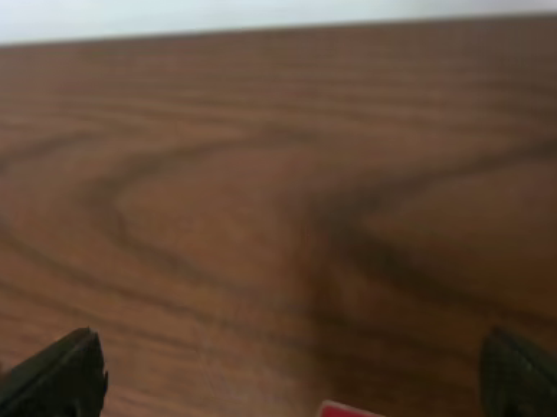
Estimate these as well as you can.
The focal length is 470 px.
the spot at (174, 296) camera depth ... 18.8 centimetres
3D dist the spot at (229, 243) to the spot at (426, 214) ... 7.8 centimetres
the spot at (229, 243) depth estimate ... 19.1 centimetres
